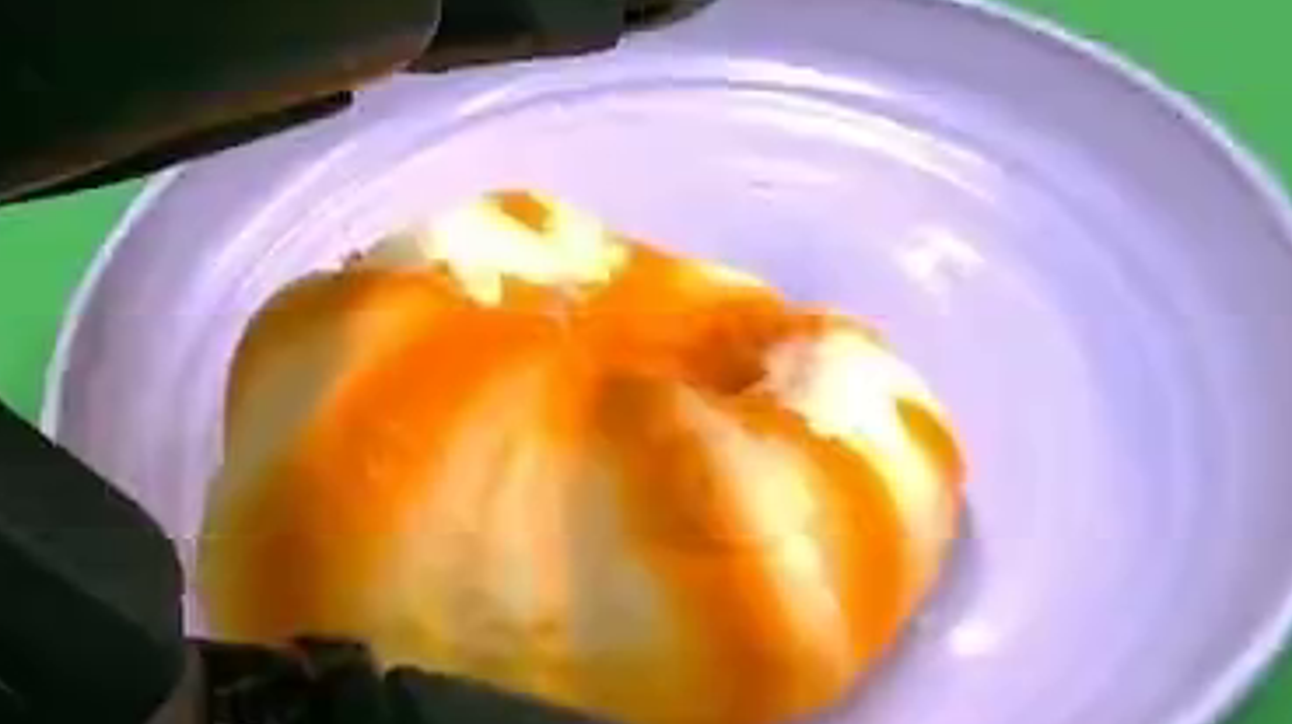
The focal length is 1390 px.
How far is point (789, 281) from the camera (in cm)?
24.8
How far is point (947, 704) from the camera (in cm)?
18.9
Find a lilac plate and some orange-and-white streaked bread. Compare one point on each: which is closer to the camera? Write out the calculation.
Lilac plate: at (926, 162), depth ≈ 26.0 cm
Orange-and-white streaked bread: at (544, 452), depth ≈ 17.3 cm
Depths: 17.3 < 26.0
Closer: orange-and-white streaked bread
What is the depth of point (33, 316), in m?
0.278
